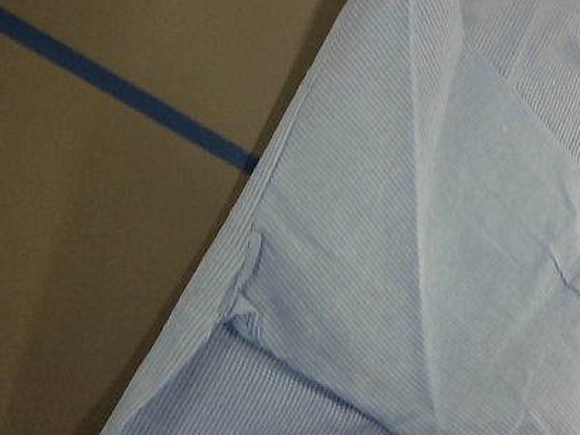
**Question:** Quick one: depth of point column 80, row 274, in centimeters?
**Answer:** 27.1 cm

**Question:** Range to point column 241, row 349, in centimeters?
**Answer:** 28.6 cm

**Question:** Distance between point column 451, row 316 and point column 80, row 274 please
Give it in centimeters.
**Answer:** 16.8 cm

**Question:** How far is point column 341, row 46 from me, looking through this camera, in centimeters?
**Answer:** 30.4 cm

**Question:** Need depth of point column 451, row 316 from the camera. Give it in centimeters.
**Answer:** 31.3 cm

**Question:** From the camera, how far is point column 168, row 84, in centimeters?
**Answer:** 28.6 cm

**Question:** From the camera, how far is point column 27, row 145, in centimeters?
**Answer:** 26.9 cm

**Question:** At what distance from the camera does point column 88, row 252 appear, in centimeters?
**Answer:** 27.3 cm

